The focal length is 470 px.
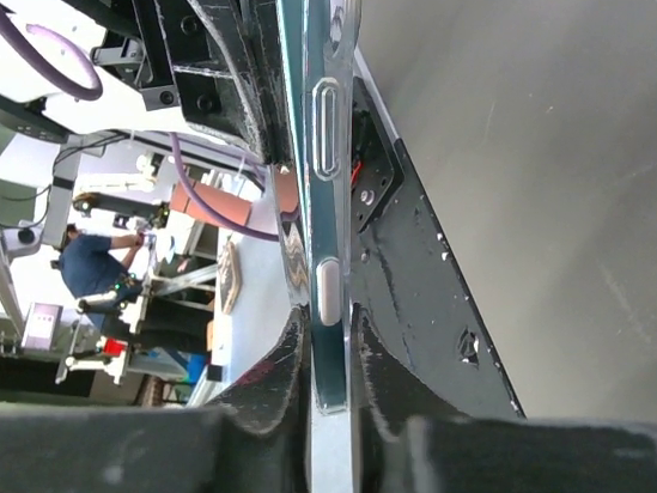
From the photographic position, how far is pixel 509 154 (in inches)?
10.77

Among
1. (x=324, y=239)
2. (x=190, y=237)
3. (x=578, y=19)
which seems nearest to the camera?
(x=324, y=239)

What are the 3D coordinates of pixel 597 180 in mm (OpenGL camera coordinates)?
(126, 31, -213)

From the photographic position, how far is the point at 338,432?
376 millimetres

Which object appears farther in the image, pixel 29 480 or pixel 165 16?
pixel 165 16

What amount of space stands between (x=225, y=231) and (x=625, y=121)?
903mm

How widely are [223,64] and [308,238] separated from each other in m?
0.095

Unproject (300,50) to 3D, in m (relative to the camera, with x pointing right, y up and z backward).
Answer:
(-0.006, 0.045, -0.108)

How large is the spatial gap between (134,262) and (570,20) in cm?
321.1

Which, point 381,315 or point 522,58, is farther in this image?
point 381,315

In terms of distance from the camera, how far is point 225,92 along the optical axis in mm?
185

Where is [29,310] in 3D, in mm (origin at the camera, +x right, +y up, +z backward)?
(-2083, -447, -3324)

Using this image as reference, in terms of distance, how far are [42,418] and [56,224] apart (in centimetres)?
86.7

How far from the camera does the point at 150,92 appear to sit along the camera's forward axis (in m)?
0.207

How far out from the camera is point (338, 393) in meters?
0.124

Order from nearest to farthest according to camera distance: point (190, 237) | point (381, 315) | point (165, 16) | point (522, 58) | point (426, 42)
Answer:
1. point (165, 16)
2. point (522, 58)
3. point (381, 315)
4. point (426, 42)
5. point (190, 237)

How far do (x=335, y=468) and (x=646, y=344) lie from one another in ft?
0.861

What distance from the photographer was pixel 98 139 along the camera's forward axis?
0.719 meters

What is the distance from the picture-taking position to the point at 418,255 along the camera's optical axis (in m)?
0.334

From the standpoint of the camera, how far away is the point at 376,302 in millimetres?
364

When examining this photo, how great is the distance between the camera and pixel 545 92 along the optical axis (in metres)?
0.259

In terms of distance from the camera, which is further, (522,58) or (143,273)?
(143,273)
